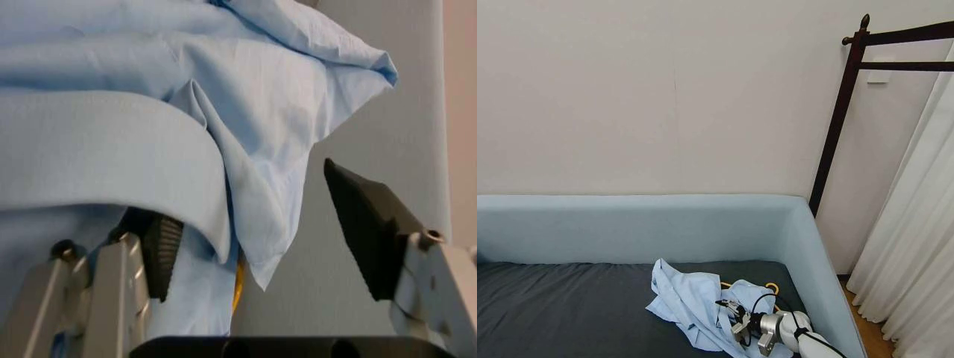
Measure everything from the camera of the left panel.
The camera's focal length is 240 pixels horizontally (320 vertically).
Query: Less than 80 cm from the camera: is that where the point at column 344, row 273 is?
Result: Yes
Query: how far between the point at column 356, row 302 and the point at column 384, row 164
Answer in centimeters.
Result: The distance is about 24.5 cm.
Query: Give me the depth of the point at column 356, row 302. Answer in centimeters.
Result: The point at column 356, row 302 sits about 44.4 cm away.
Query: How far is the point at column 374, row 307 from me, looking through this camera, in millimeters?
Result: About 436 mm from the camera.
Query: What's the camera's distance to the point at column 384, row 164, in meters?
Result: The camera is 0.540 m from the point at column 384, row 164.
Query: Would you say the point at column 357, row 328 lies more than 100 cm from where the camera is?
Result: No
